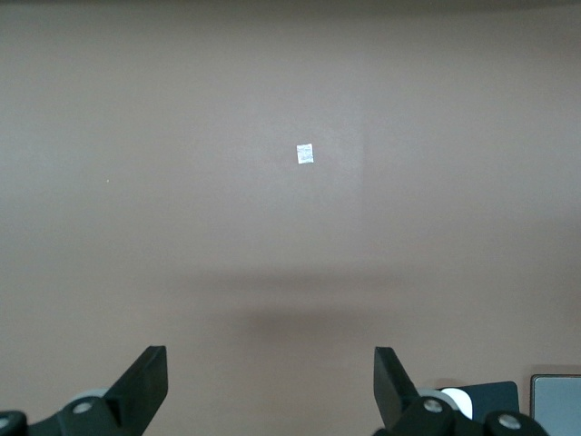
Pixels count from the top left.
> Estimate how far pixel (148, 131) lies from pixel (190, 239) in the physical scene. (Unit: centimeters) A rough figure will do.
19 centimeters.
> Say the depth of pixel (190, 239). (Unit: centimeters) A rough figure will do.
58 centimeters.
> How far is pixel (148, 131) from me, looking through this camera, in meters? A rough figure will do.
0.57 meters.
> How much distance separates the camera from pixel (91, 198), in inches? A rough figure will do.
23 inches.
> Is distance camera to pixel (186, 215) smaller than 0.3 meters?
No.
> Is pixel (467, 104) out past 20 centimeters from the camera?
Yes.
